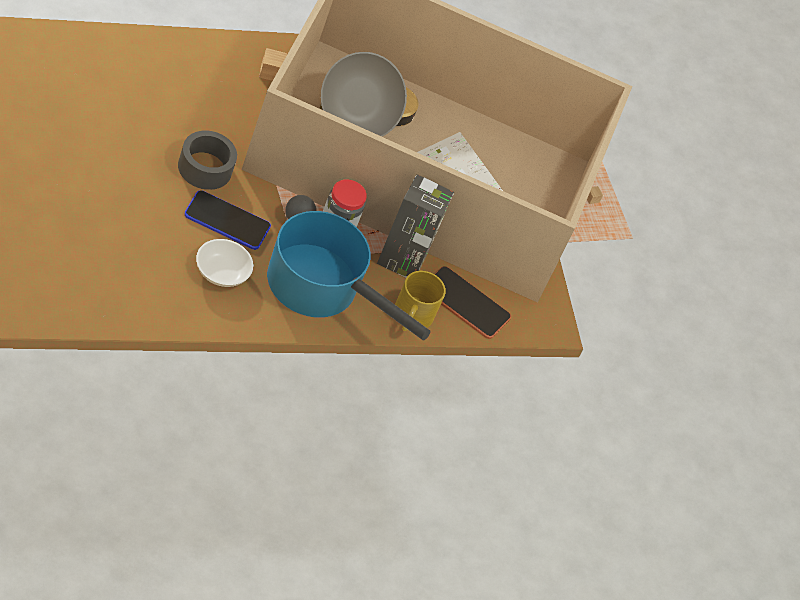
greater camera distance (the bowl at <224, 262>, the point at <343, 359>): The point at <343, 359>
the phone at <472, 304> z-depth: 4.45 metres
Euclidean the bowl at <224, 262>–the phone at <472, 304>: 0.46 metres
